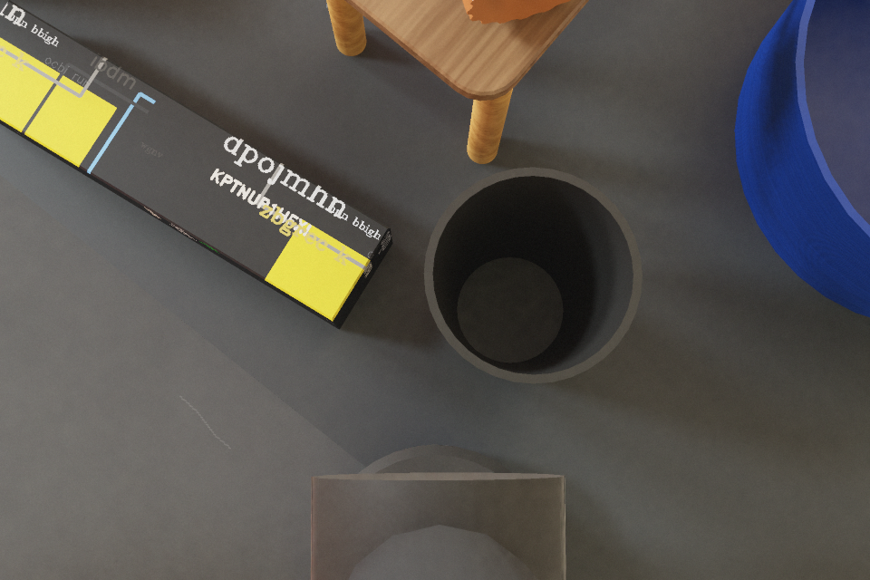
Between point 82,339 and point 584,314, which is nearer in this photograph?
point 584,314

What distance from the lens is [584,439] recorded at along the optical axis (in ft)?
1.658

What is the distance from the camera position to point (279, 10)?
528 mm

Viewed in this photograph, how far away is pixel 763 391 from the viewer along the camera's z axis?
509mm

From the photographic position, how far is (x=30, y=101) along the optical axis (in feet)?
1.583

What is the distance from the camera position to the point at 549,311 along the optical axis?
1.667 feet

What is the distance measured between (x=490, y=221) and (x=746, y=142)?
12.9 cm

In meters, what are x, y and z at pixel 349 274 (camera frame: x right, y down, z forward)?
(-0.034, -0.006, 0.475)

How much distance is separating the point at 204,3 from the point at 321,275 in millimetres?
145

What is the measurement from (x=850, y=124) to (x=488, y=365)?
0.228m

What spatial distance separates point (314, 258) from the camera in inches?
18.71

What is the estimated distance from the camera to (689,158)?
52.1 centimetres

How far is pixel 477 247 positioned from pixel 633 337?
3.39 inches

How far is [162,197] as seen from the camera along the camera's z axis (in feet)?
1.568

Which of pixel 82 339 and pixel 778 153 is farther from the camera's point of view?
pixel 82 339

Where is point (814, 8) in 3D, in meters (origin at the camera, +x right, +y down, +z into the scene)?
(0.168, -0.125, 0.526)

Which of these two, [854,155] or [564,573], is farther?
[854,155]
